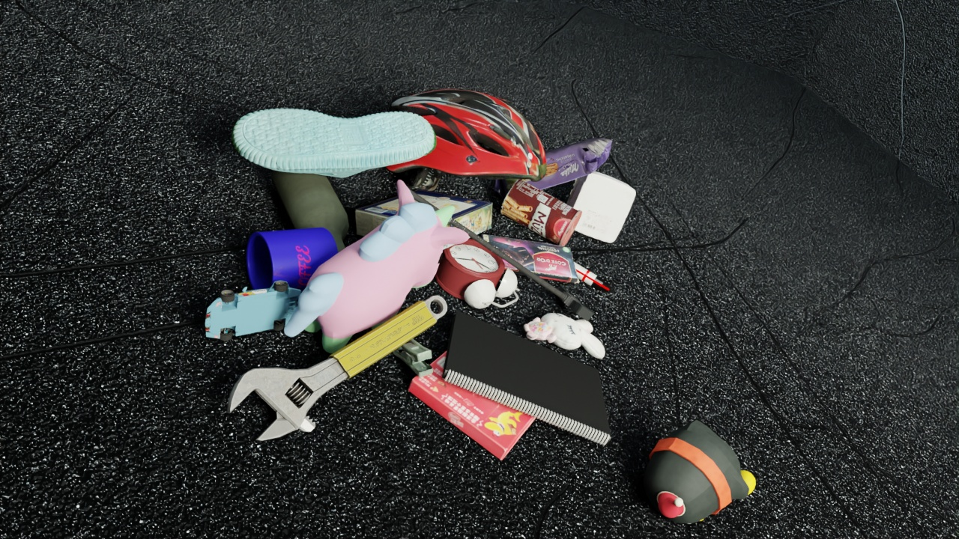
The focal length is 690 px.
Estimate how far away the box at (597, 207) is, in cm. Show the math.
Endpoints: (611, 176), (587, 236)
Actual span ≈ 11.7 cm
Span in the image = √((611 − 587)² + (236 − 176)²) = 65 px
Depth = focal length × actual span / span in the image = 690 × 11.7 / 65 = 124.2 cm
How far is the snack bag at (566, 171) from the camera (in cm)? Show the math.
Endpoints: (494, 186), (610, 150)
Actual span ≈ 21.4 cm
Span in the image = √((610 − 494)² + (186 − 150)²) = 121 px
Depth = focal length × actual span / span in the image = 690 × 21.4 / 121 = 122.0 cm
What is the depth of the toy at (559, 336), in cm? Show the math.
Endpoints: (523, 326), (604, 349)
Actual span ≈ 11.6 cm
Span in the image = √((604 − 523)² + (349 − 326)²) = 84 px
Depth = focal length × actual span / span in the image = 690 × 11.6 / 84 = 95.3 cm
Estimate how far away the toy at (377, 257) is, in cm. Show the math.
Endpoints: (413, 196), (286, 335)
Actual span ≈ 21.8 cm
Span in the image = √((413 − 286)² + (335 − 196)²) = 188 px
Depth = focal length × actual span / span in the image = 690 × 21.8 / 188 = 80.0 cm
